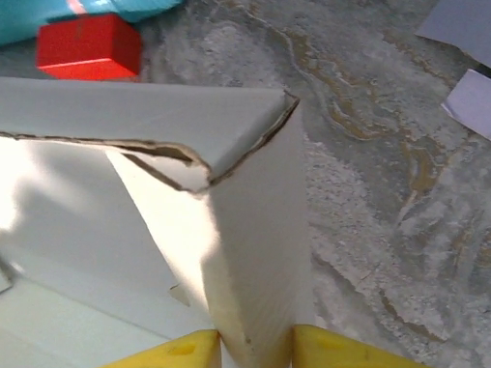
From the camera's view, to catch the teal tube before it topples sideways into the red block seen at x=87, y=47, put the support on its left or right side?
Right.
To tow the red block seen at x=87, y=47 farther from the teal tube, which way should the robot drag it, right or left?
Right.
